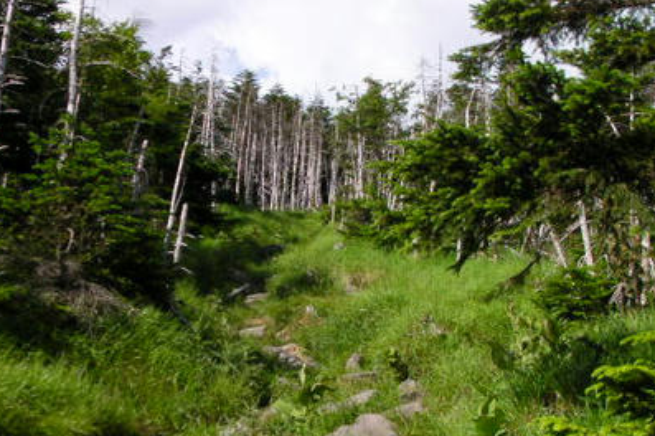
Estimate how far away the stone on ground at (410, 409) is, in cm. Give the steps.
Edge pixels: (397, 414), (423, 404)
Physical size: about 32.0 cm
Apparent size = sqrt((423 - 397)^2 + (414 - 404)^2) = 28 px
Focal length: about 500 px
Distance from the camera = focal length * physical size / apparent size = 500 * 32.0 / 28 = 571.4 cm
